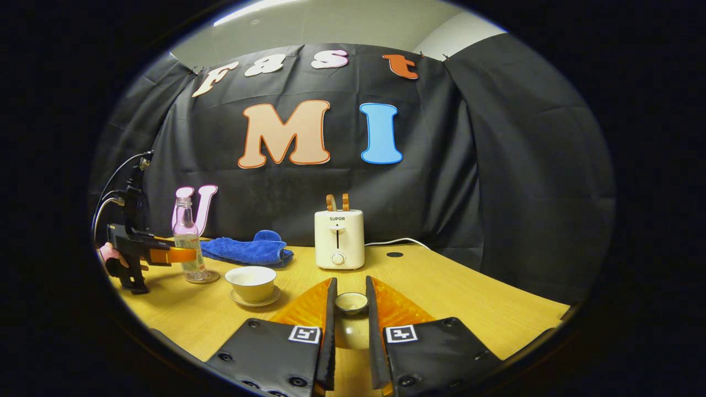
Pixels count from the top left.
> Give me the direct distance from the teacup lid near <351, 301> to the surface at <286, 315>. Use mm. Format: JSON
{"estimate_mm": 53}
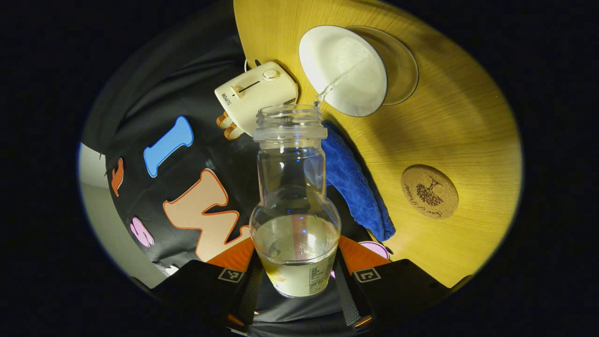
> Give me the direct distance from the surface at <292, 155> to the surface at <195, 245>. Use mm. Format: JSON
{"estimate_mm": 622}
